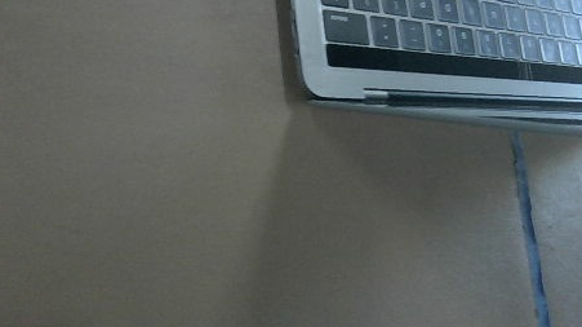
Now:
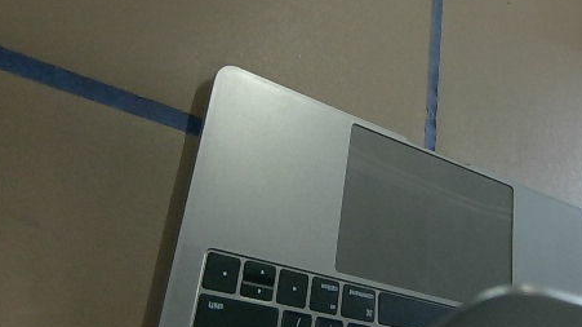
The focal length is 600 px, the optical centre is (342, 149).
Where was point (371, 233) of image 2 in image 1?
out of view
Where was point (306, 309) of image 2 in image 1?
out of view
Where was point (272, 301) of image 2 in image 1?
out of view
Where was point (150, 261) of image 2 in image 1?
out of view
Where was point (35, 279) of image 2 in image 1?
out of view
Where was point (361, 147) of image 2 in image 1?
out of view
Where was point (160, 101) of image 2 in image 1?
out of view
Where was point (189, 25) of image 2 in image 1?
out of view
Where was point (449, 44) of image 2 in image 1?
out of view
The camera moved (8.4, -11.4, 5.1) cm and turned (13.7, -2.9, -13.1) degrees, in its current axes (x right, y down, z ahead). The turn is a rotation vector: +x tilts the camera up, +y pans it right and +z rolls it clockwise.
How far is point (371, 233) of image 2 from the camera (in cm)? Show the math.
Match in image 1: out of view, so can't triangulate
Estimated depth: about 33.5 cm
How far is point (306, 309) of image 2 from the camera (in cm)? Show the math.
Match in image 1: out of view, so can't triangulate
Estimated depth: about 30.0 cm
